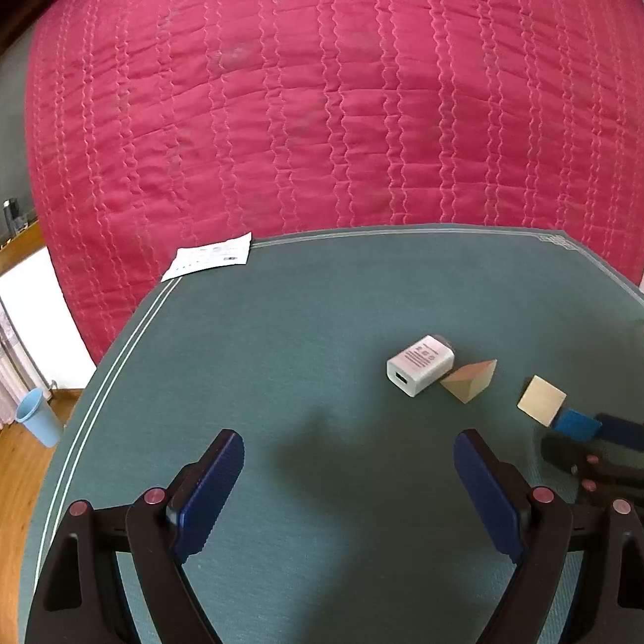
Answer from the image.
Measured across, the white charger comes to 32 mm.
The distance from the camera to the red quilt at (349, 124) is 417 mm.
Of the two, the green-topped table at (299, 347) and the wooden wedge, the farther is the green-topped table.
